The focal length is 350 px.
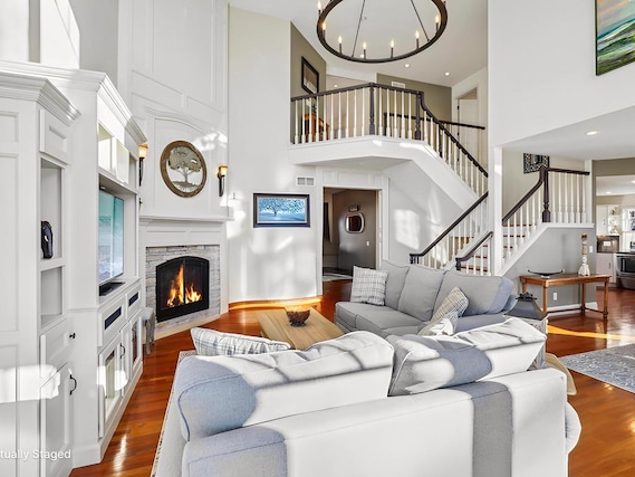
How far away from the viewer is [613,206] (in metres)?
10.2

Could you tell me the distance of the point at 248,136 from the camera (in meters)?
6.26

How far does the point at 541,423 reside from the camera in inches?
56.4

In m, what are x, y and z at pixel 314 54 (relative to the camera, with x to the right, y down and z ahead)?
(-0.07, -3.98, 7.57)

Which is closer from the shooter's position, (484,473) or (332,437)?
(332,437)

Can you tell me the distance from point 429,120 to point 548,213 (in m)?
2.66

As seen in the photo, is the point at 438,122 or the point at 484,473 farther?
the point at 438,122

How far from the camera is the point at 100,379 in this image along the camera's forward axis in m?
2.21

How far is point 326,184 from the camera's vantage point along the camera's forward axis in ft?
22.7

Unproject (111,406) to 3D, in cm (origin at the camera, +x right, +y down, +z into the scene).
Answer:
(-143, 116, 247)

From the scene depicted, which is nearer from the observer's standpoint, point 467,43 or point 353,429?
point 353,429

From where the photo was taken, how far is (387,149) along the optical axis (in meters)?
6.03

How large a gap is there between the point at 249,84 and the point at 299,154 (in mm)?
1491

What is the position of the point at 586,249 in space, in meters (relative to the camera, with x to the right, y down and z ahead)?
(4.53, 0.19, 5.80)

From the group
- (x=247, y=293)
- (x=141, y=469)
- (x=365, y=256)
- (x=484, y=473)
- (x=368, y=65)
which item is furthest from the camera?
(x=365, y=256)

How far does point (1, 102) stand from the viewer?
168cm

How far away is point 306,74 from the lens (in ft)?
23.6

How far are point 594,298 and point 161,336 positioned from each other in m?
7.03

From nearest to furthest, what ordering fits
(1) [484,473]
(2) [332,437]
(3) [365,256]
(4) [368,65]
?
(2) [332,437] → (1) [484,473] → (4) [368,65] → (3) [365,256]

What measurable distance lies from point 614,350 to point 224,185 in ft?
18.3

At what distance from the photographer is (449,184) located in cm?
632

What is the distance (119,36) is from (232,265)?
362 cm

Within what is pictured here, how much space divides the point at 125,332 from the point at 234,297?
136 inches
